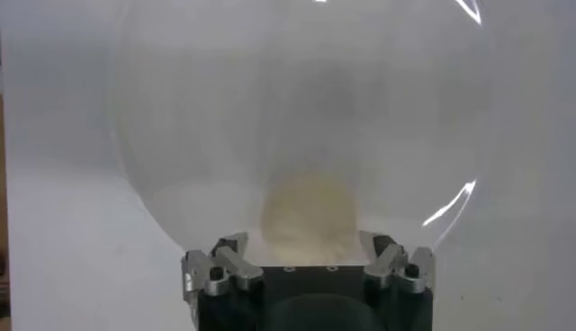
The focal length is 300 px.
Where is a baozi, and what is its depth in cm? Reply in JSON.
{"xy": [308, 215], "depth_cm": 26.1}
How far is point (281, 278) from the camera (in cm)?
15.7
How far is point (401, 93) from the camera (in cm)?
26.4
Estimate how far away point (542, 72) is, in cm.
28.3
